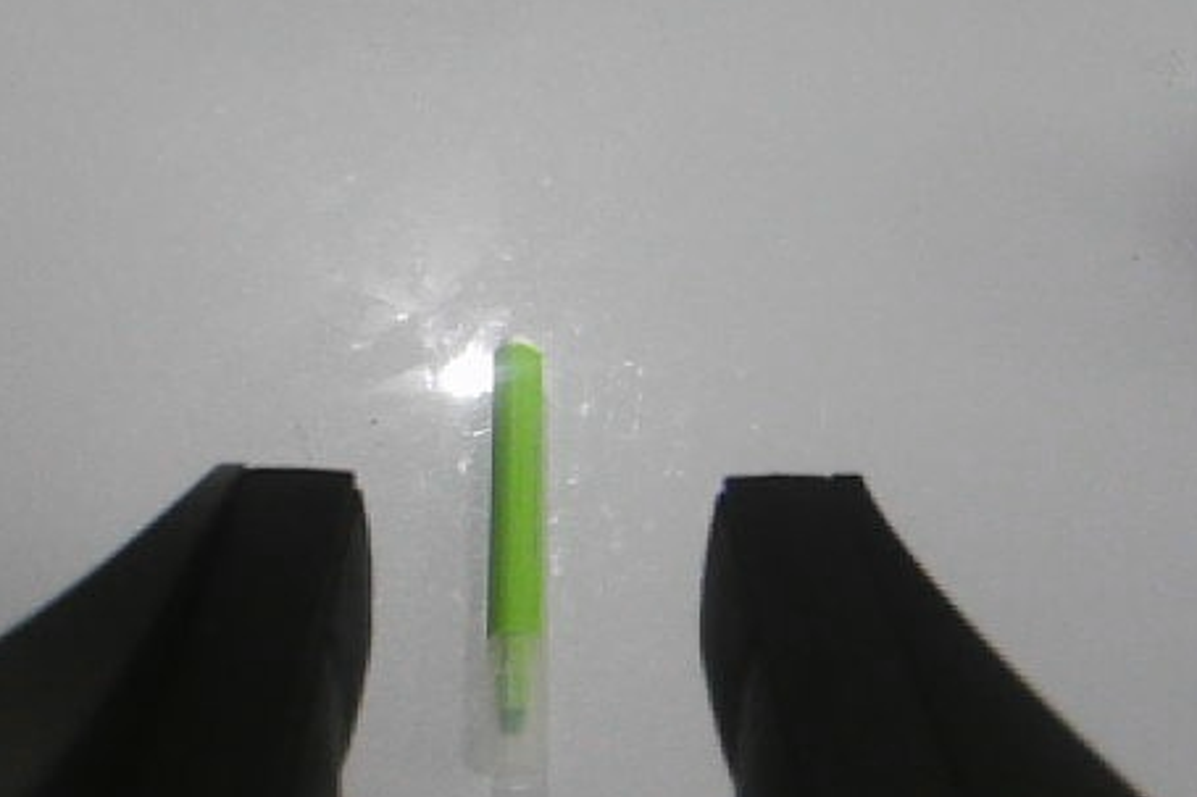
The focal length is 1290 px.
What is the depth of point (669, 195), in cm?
45.8
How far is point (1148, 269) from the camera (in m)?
0.431
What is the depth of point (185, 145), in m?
0.482
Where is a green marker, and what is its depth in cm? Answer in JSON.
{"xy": [516, 422], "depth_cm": 39.5}
